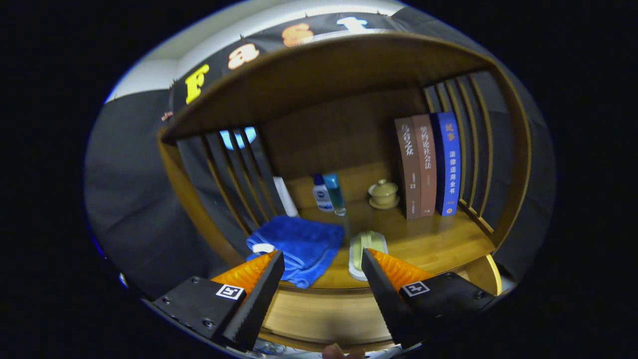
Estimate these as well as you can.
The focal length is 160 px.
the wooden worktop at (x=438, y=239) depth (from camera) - 25.2 centimeters
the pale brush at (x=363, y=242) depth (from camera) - 26.7 centimeters
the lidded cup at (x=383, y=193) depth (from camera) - 39.4 centimeters
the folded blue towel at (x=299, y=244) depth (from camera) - 29.0 centimeters
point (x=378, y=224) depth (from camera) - 37.4 centimeters
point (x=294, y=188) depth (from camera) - 53.9 centimeters
